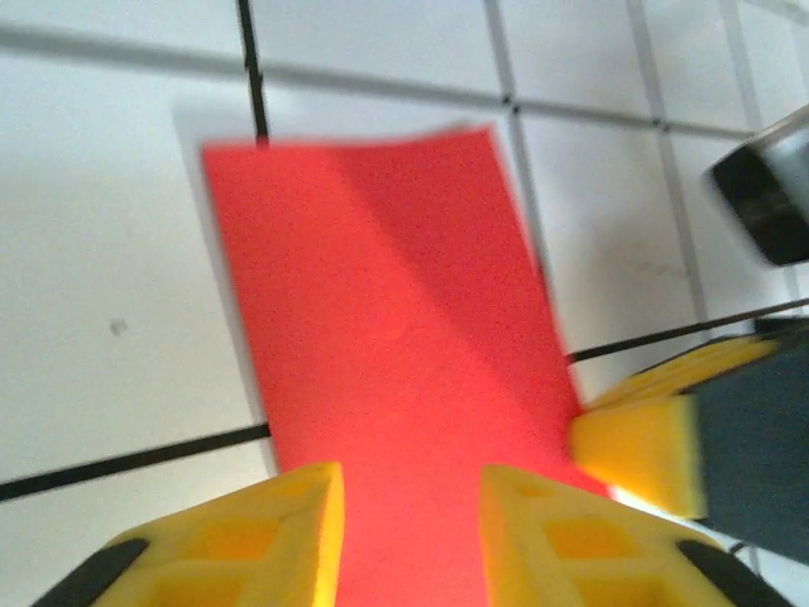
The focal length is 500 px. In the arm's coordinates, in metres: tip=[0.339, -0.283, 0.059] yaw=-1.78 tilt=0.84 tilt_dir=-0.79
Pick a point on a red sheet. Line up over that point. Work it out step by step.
Red sheet: pixel (379, 304)
Going straight down, the gripper lands at: (314, 465)
Error right in the image ≈ 0.018 m
Error up in the image ≈ 0.046 m
Image right, in the arm's axes = (cos(yaw), sin(yaw)) = (cos(-1.78), sin(-1.78)) = (-0.208, -0.978)
Image up, in the arm's axes = (-sin(yaw), cos(yaw)) = (0.978, -0.208)
Move = error right · image right + error up · image up = 0.018 · (-0.208, -0.978) + 0.046 · (0.978, -0.208) = (0.041, -0.027) m
Goal = tip + move = (0.339, -0.283) + (0.041, -0.027) = (0.380, -0.310) m
Distance to move = √(0.041² + (-0.027)²) = 0.049 m
Lined up already (within 0.02 m)? 0.049 ≥ 0.02, so no
